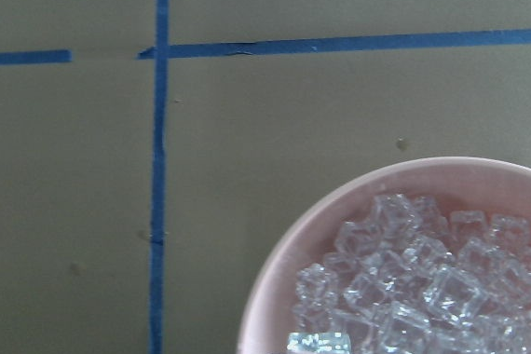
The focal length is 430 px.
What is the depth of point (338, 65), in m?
0.307
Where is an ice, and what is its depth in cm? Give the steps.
Location: (312, 352)
Edges: (286, 353), (350, 353)
Span in pixels = 350 − 286 = 64 px
True span ≈ 2.2 cm
Depth = focal length × true span / span in pixels = 430 × 2.2 / 64 = 14.8 cm
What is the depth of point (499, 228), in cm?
24.2
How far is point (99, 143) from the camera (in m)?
0.322
